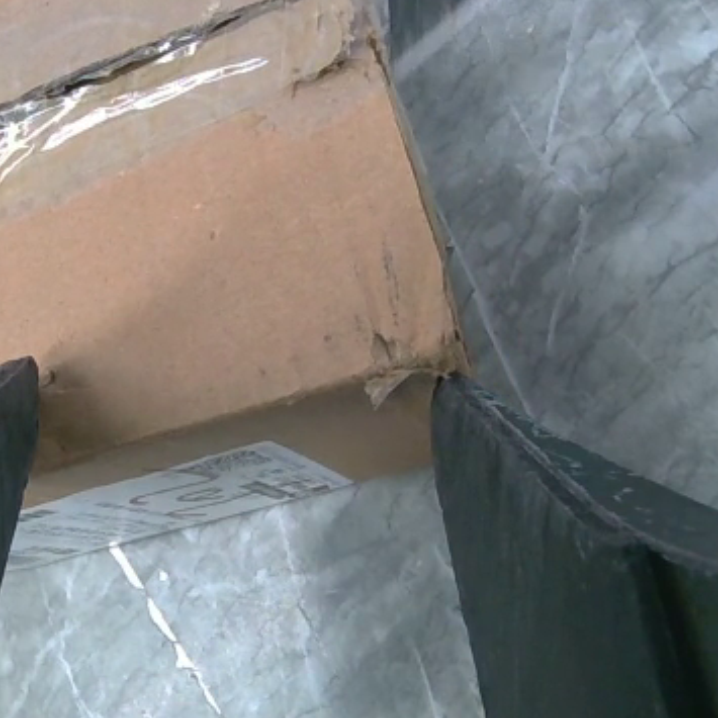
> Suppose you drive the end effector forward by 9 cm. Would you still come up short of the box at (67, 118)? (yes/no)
No.
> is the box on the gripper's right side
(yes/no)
No.
